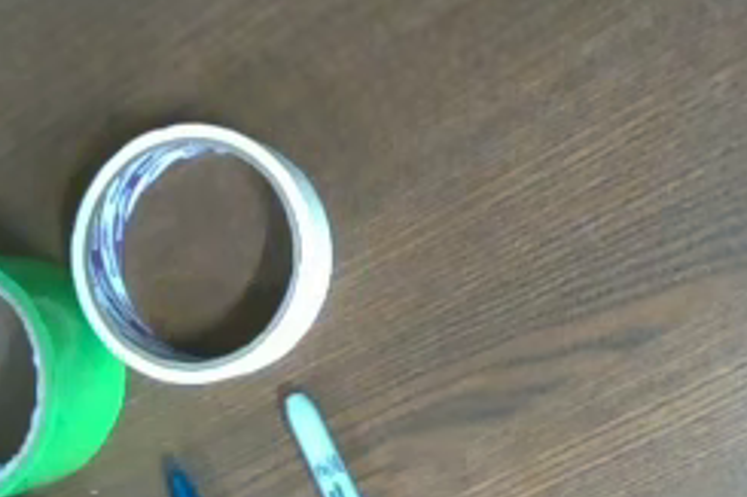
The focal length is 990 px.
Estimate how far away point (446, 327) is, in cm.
34.6
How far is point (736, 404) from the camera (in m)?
0.323
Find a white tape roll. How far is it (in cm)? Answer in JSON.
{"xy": [175, 144], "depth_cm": 35.4}
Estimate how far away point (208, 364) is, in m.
0.339
